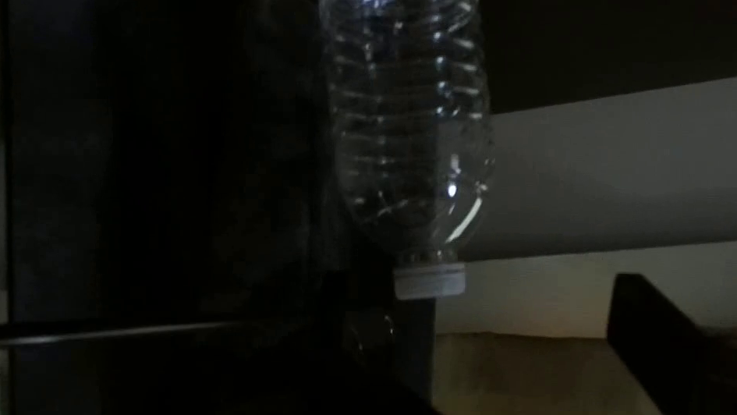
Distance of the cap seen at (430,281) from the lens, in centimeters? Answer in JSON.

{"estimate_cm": 20.8}

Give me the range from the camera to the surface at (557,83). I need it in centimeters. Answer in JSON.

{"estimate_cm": 56.4}

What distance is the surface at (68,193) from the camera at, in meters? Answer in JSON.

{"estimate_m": 0.301}

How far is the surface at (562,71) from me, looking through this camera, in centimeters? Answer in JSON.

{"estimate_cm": 53.0}

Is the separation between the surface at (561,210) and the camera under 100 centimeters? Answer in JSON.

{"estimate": true}

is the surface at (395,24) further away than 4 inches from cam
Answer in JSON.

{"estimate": true}

